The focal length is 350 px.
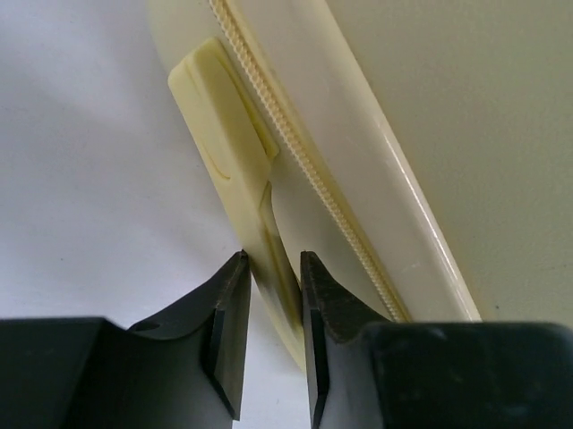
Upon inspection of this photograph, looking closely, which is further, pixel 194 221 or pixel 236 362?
pixel 194 221

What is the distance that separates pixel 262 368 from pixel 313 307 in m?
0.137

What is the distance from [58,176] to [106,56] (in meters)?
0.063

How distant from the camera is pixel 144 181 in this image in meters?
0.176

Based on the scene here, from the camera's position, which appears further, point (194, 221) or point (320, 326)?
point (194, 221)

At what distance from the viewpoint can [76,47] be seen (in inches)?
6.39

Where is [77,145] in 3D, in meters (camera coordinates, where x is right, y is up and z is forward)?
(-0.098, 0.034, 0.160)

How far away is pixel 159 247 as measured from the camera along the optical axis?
0.586ft

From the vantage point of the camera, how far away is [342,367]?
0.050 m

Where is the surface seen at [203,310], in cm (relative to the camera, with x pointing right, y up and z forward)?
(-2.0, -2.2, 8.4)

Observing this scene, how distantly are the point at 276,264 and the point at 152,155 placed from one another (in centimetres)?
9.2

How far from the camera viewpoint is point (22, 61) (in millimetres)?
150

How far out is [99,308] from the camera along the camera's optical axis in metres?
0.159

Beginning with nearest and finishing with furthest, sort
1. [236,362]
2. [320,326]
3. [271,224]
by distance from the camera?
1. [320,326]
2. [236,362]
3. [271,224]

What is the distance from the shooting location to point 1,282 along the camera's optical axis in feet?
0.455

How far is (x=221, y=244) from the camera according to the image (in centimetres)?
19.4

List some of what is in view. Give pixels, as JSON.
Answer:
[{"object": "zip", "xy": [304, 171]}]
